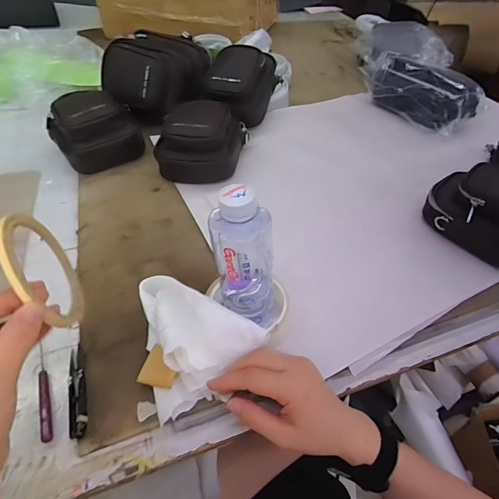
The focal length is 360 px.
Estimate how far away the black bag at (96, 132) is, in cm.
61.5
